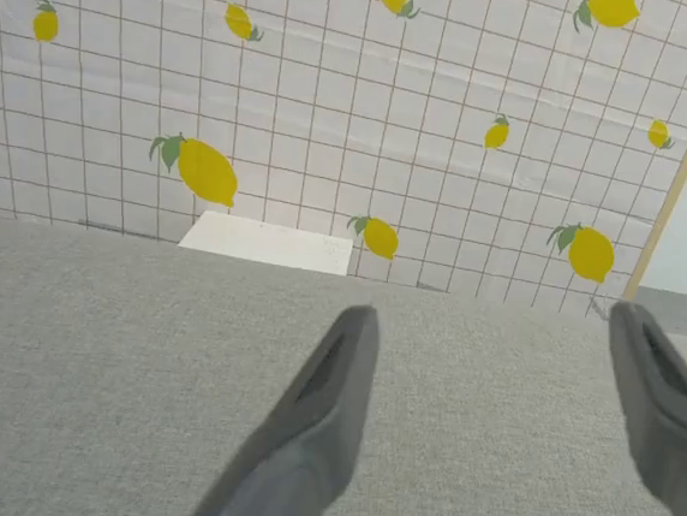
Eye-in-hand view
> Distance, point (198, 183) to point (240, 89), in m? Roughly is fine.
Approx. 0.15m.
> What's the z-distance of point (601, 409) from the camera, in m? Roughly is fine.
Approx. 0.30m.
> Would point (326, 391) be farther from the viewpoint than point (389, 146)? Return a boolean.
False
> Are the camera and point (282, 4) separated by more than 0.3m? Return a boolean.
True
